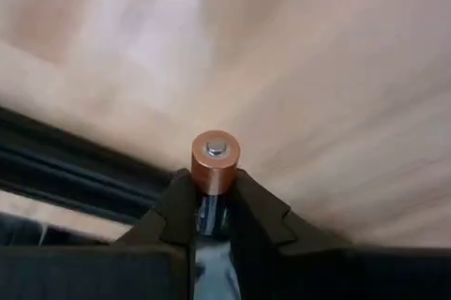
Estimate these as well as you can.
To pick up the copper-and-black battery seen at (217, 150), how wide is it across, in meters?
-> 0.011 m
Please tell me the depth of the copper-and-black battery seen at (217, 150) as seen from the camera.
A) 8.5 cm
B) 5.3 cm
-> A
